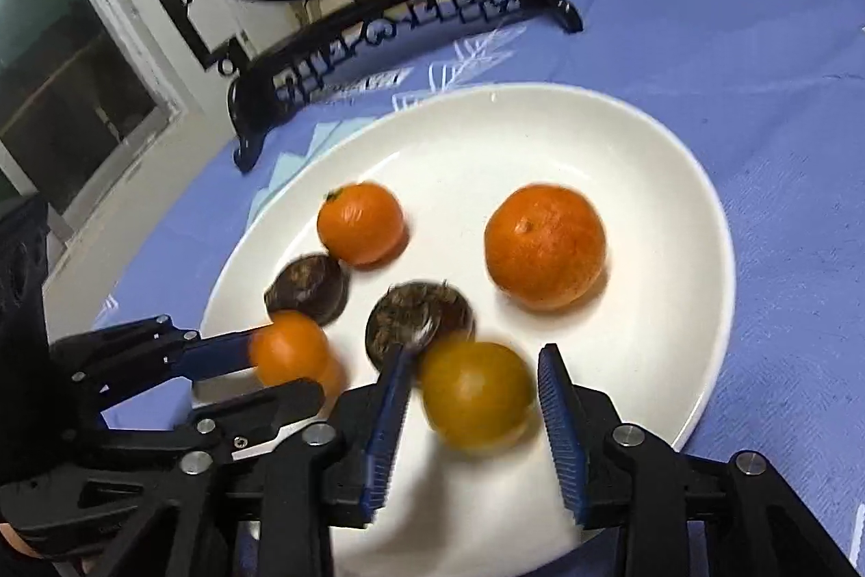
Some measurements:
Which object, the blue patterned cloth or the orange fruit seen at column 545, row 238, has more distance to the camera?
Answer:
The blue patterned cloth.
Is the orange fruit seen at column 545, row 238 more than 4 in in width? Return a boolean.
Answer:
False
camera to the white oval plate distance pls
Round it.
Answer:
5 in.
